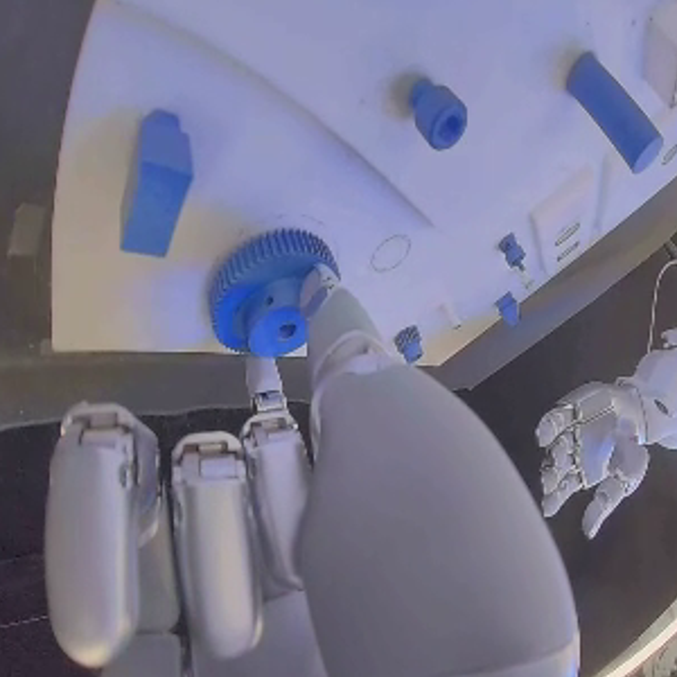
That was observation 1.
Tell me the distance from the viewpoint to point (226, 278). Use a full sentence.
Measured from the camera, point (226, 278) is 11.8cm away.

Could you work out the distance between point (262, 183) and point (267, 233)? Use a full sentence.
The vector from point (262, 183) to point (267, 233) has a length of 2.1cm.

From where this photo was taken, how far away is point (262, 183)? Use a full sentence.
The distance between the lens and point (262, 183) is 10.0cm.

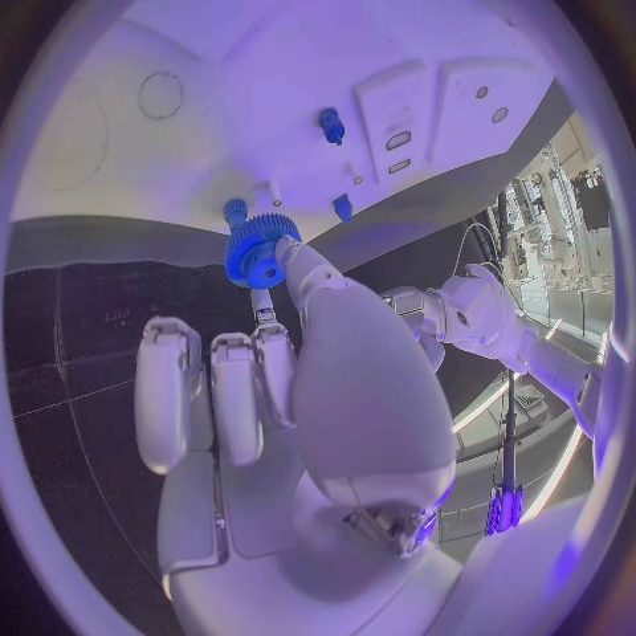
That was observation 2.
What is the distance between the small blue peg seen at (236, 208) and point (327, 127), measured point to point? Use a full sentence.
The actual distance between the small blue peg seen at (236, 208) and point (327, 127) is close to 9.5cm.

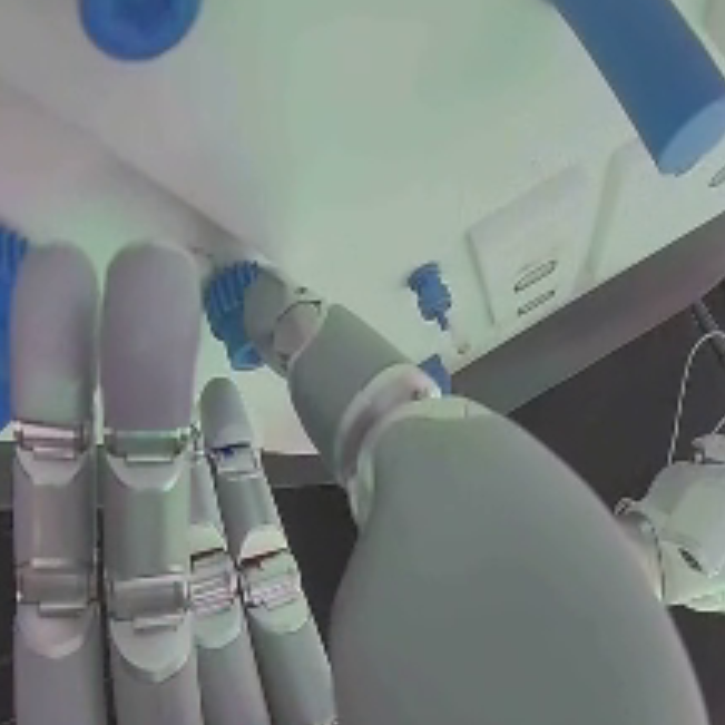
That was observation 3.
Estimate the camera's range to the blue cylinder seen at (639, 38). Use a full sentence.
From the viewpoint of this photo, the blue cylinder seen at (639, 38) is 5.9cm away.

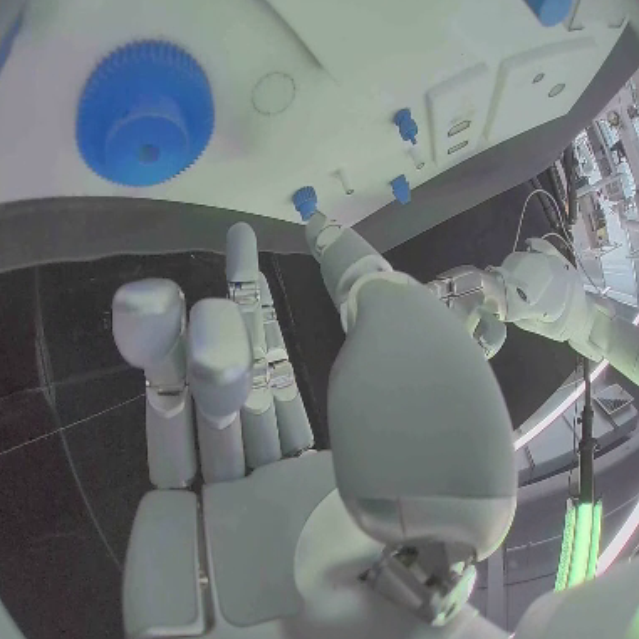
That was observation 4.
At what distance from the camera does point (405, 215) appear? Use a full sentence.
Point (405, 215) is at a depth of 41.5cm.

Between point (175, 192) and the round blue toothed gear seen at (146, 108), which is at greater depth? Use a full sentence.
When point (175, 192) and the round blue toothed gear seen at (146, 108) are compared by camera distance, the farther is point (175, 192).

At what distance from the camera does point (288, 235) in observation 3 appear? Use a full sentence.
Point (288, 235) in observation 3 lies at roughly 11.7cm from the camera.

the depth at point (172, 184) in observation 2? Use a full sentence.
The distance from the camera to point (172, 184) in observation 2 is 9.4cm.

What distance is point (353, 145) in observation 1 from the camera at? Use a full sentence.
The camera depth at point (353, 145) in observation 1 is 9.0cm.

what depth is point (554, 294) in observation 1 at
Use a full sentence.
The estimated depth of point (554, 294) in observation 1 from the camera is 37.9cm.

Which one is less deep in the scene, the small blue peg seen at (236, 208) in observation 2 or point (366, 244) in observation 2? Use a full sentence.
Comparing the small blue peg seen at (236, 208) in observation 2 with point (366, 244) in observation 2, the nearer to the camera is the small blue peg seen at (236, 208) in observation 2.

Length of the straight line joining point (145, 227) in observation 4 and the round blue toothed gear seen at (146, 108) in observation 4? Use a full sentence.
The straight-line distance between point (145, 227) in observation 4 and the round blue toothed gear seen at (146, 108) in observation 4 is 11.8cm.

